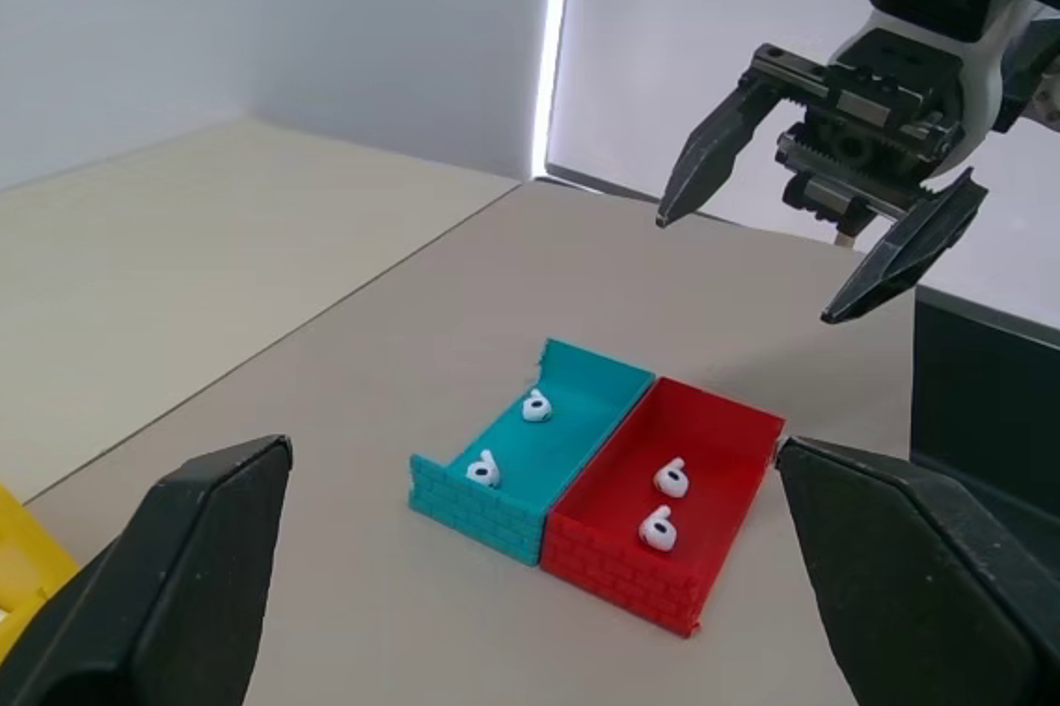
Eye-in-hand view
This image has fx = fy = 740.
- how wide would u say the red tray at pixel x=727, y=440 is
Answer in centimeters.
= 7.7
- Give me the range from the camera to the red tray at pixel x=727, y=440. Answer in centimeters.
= 39.3
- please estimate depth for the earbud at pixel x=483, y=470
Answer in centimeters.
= 36.3
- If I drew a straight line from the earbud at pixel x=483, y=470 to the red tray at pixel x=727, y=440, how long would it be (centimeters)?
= 13.5
